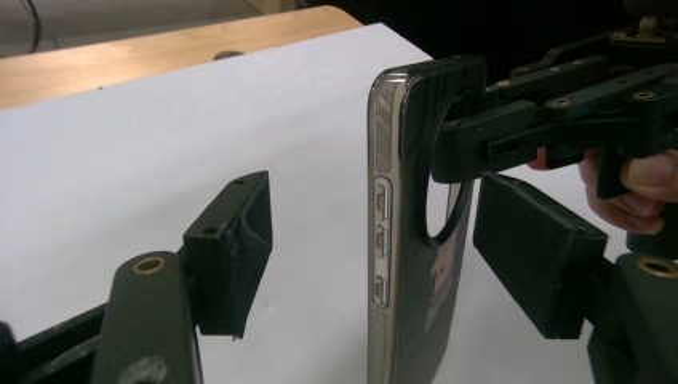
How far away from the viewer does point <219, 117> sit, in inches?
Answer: 12.6in
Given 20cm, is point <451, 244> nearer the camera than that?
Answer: yes
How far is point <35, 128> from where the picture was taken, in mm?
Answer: 263mm
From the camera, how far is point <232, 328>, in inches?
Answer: 3.0in
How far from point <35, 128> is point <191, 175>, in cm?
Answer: 12.2cm
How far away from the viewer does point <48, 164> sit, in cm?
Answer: 24.7cm
